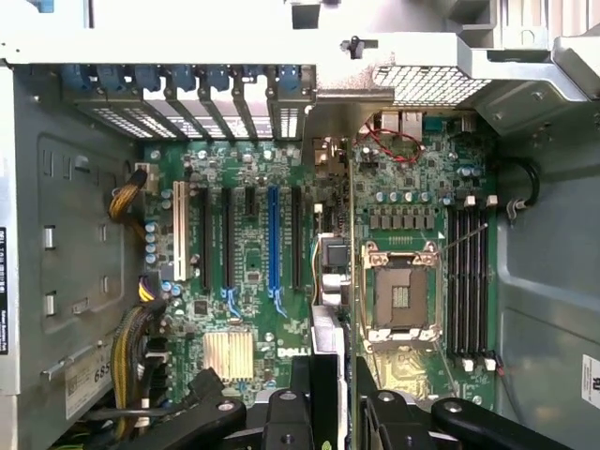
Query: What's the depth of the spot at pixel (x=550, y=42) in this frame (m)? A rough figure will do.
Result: 0.20 m
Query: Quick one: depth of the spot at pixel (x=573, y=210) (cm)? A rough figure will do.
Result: 25 cm
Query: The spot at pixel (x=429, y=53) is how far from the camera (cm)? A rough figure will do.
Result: 18 cm
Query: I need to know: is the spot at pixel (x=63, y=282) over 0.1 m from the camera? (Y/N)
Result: Y
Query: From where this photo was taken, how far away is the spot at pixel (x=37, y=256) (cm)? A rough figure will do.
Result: 20 cm
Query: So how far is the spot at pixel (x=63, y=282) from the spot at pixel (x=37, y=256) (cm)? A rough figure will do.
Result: 3 cm
